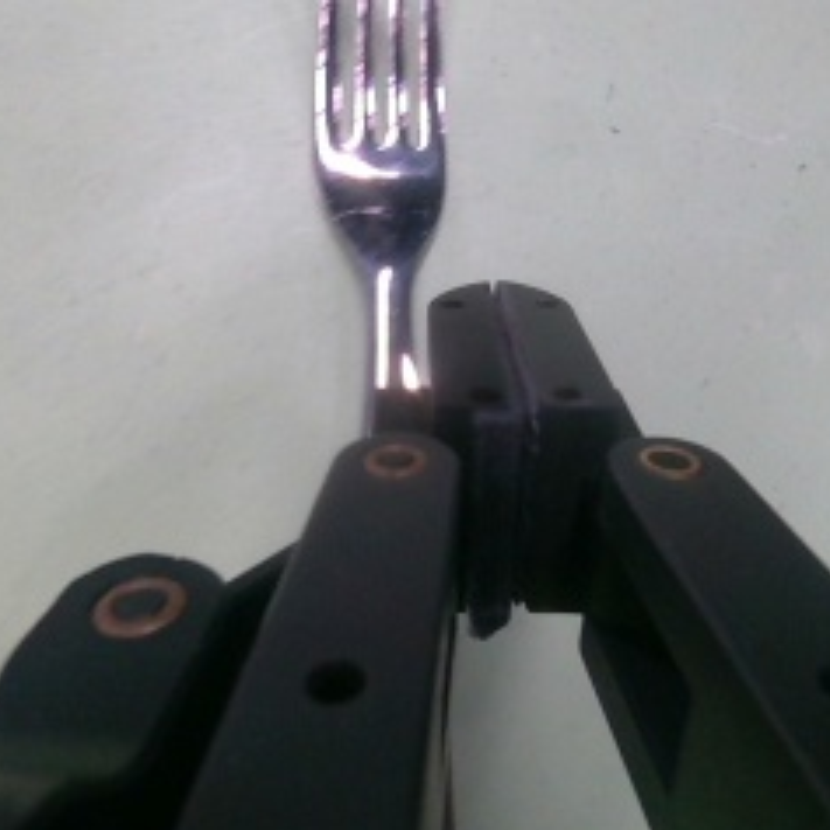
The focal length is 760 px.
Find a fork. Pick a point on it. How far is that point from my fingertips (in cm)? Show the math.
Where the fingertips would meet: at (471, 387), depth: about 10.8 cm
Fork: at (379, 120), depth: about 14.2 cm
Ahead = object depth - fingertip depth = 14.2 - 10.8 = 3.4 cm
Right of the fingertips: about -1.6 cm
Down from the fingertips: about -5.2 cm
Distance = sqrt(ahead^2 + right^2 + down^2) = sqrt(3.4^2 + (-1.6)^2 + (-5.2)^2) = 6.4 cm
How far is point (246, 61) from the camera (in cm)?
13.9
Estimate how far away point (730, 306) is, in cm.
15.0
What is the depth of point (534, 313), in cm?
10.4
